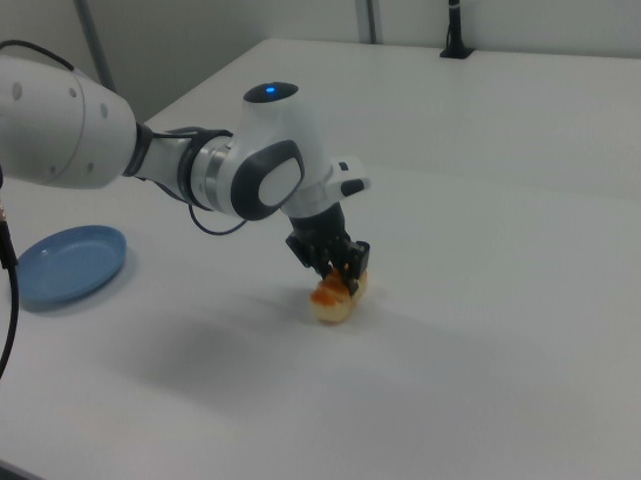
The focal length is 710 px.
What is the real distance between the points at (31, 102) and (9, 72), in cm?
3.0
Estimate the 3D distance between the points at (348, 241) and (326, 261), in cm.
8.7
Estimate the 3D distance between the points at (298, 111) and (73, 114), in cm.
30.4
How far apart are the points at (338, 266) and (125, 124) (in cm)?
43.7
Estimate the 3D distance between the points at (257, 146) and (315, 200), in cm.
13.3
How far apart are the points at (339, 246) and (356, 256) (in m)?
0.030
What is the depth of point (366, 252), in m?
1.011
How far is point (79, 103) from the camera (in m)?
0.639
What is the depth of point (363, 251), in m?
1.001
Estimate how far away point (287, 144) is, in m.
0.863
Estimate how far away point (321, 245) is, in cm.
102.6
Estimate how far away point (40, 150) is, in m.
0.618
